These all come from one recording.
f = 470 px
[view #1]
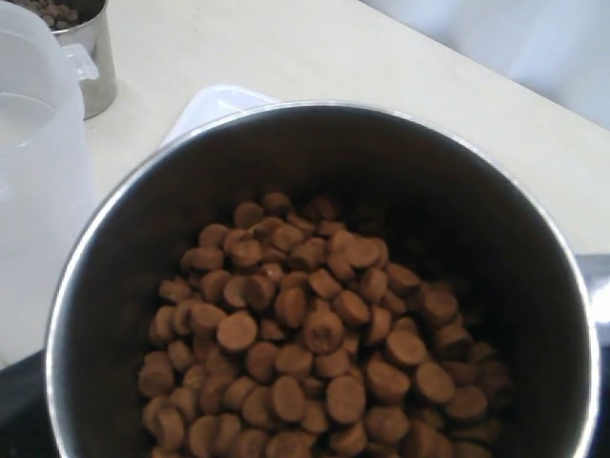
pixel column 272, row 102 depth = 41 cm.
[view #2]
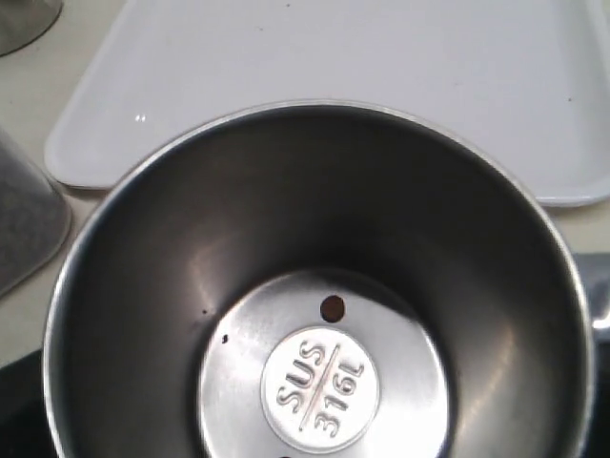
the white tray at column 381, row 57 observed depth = 25 cm.
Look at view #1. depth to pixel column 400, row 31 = 54 cm.
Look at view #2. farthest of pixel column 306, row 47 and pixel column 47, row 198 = Pixel column 306, row 47.
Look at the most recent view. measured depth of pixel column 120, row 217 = 9 cm.
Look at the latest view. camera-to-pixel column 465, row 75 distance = 24 cm.
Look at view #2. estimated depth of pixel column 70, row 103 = 25 cm.
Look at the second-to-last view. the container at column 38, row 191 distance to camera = 15 cm.
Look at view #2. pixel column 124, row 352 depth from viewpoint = 9 cm.
